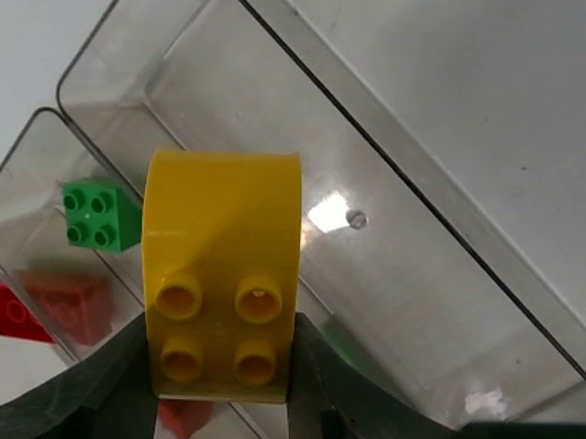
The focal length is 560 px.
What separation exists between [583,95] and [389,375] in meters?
0.14

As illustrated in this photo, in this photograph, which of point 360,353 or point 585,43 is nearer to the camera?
point 585,43

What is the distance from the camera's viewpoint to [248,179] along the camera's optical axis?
11.8 cm

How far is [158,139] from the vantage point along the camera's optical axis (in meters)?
0.26

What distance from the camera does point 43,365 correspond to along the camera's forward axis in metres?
0.32

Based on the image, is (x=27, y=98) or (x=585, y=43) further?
(x=27, y=98)

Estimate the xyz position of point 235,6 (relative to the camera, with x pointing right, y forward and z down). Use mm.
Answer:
(-24, 237, -89)

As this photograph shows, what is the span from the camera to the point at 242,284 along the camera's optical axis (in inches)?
4.48

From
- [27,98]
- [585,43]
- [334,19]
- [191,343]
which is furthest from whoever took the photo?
[27,98]

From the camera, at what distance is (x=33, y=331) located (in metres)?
0.29

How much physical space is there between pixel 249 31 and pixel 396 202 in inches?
3.70

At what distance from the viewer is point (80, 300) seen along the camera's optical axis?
268mm

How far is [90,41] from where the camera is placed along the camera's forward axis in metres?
0.20

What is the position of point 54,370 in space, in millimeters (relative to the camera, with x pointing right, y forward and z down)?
(-144, 321, 91)

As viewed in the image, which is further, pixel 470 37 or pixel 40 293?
pixel 40 293

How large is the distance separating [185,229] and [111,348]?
0.03 metres

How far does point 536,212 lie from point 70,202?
20.4 centimetres

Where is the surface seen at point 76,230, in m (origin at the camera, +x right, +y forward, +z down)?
(-0.106, 0.264, 0.005)

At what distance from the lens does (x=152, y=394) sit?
0.403 feet

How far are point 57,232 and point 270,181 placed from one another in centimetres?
21.3

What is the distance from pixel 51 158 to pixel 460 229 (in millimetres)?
186

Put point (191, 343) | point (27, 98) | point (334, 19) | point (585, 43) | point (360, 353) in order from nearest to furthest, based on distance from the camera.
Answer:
point (191, 343) < point (585, 43) < point (334, 19) < point (360, 353) < point (27, 98)

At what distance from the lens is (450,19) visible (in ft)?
0.70
